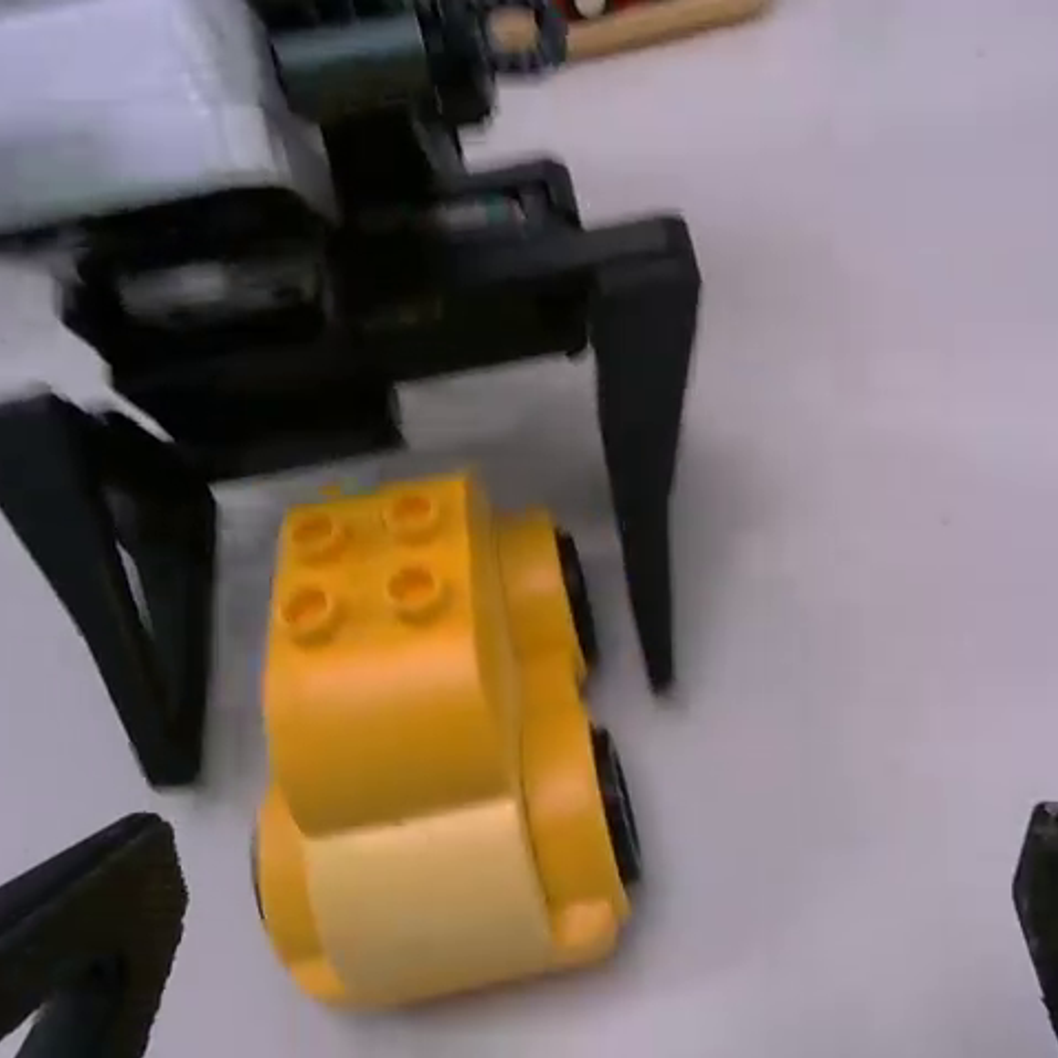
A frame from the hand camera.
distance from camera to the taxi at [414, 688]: 12.4 centimeters
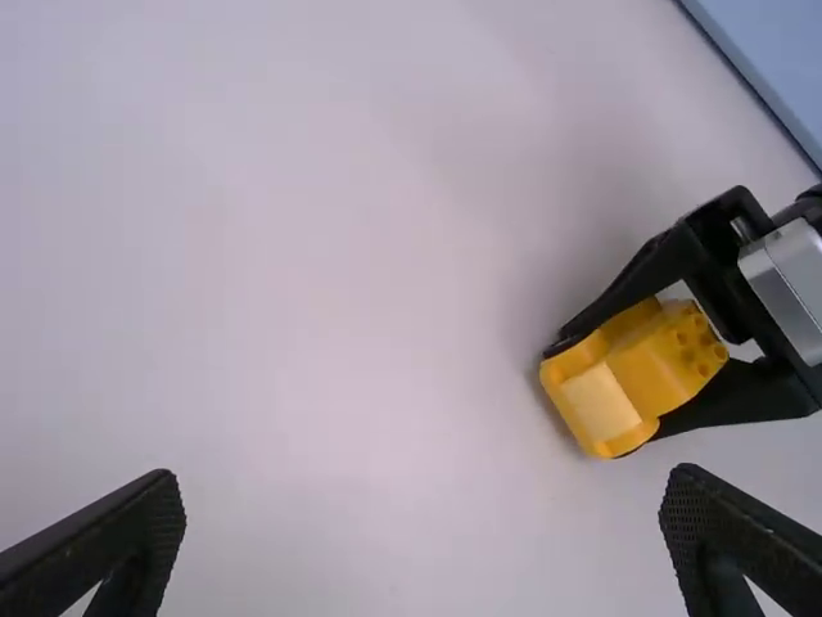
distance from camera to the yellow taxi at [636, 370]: 22.1 centimeters
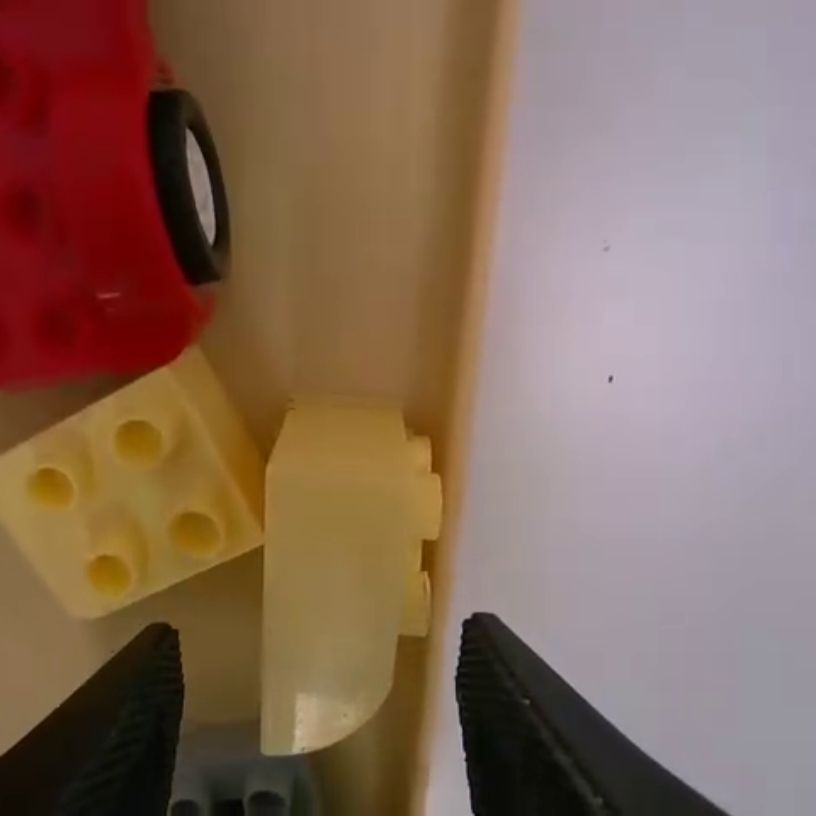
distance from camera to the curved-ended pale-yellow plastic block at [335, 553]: 9.2 centimeters
